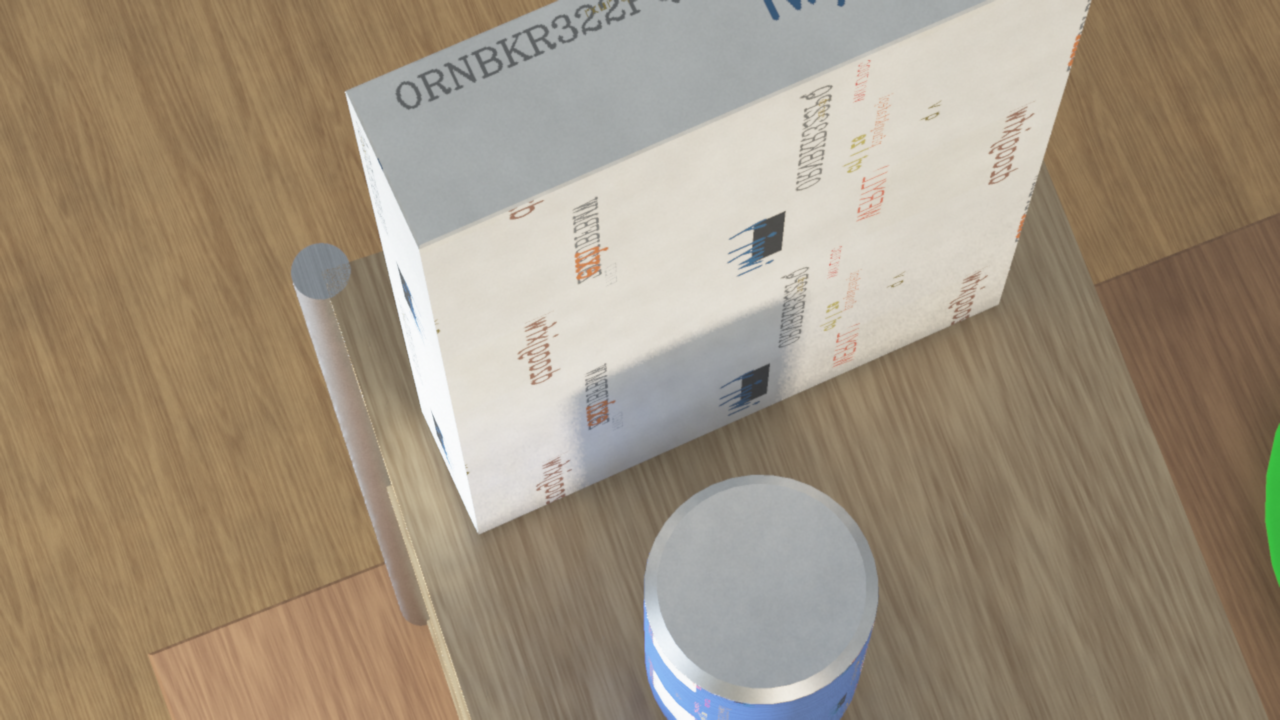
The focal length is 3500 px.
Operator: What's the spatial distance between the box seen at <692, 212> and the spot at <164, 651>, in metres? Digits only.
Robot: 0.83
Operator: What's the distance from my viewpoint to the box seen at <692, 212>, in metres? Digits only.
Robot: 0.99
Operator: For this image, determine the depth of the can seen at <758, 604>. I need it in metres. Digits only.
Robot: 1.10
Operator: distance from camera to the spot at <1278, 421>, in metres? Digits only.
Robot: 1.79
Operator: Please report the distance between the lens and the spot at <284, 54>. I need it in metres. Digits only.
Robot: 2.77
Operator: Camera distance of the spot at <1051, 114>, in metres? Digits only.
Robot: 1.06
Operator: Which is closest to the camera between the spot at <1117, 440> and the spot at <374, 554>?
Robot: spot at <1117, 440>
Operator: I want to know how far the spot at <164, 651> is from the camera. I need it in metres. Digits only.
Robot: 1.76
